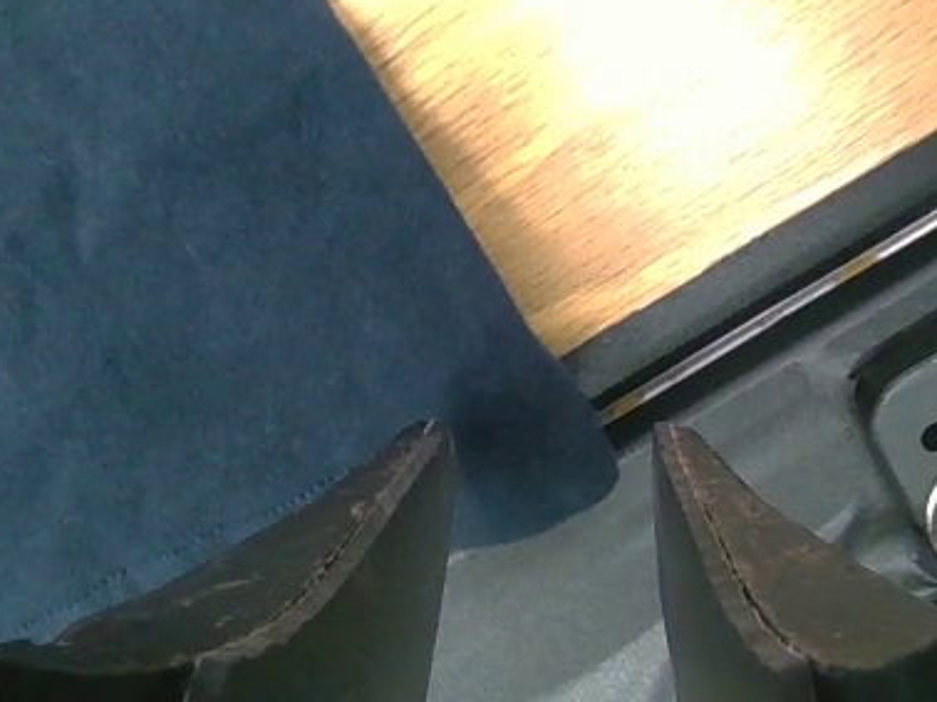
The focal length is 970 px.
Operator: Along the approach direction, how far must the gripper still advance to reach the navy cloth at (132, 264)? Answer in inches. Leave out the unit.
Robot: 0.8
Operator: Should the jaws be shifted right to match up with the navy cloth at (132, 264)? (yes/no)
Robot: No
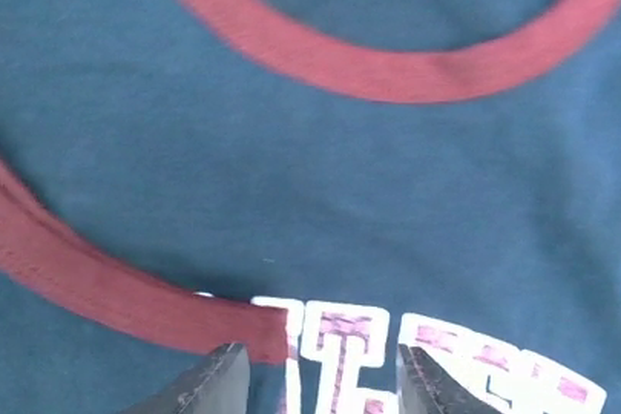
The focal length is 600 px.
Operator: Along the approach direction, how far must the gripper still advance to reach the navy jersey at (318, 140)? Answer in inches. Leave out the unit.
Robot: 3.3
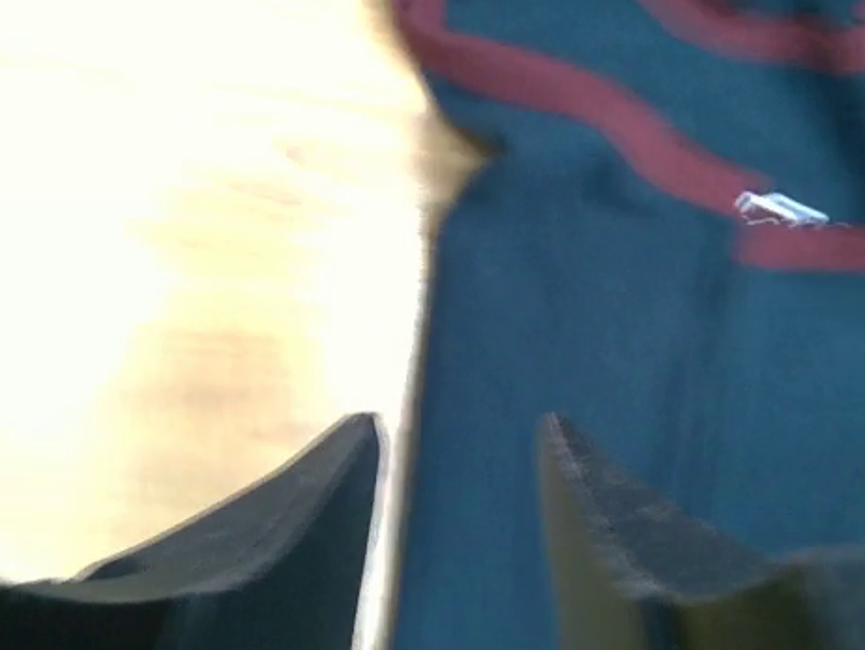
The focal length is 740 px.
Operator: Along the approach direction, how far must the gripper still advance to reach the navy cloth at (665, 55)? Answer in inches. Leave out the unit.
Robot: 7.3
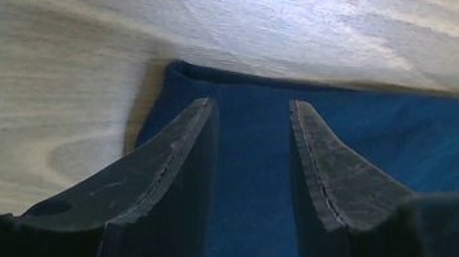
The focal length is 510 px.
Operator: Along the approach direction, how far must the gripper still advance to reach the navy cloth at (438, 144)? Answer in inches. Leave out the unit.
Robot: 1.9
